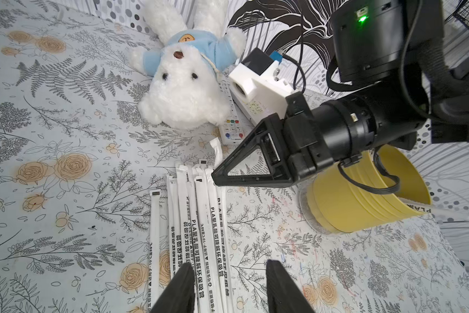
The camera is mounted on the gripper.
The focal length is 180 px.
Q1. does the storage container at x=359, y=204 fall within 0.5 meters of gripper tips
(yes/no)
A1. yes

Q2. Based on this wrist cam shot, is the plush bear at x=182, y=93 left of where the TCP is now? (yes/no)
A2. yes

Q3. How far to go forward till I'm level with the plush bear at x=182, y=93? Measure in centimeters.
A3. 23.3 centimeters

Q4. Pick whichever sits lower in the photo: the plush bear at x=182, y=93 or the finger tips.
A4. the finger tips

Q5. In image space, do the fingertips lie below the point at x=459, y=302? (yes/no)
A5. no

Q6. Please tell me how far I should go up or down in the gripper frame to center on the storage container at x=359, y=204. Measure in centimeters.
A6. down 8.1 centimeters

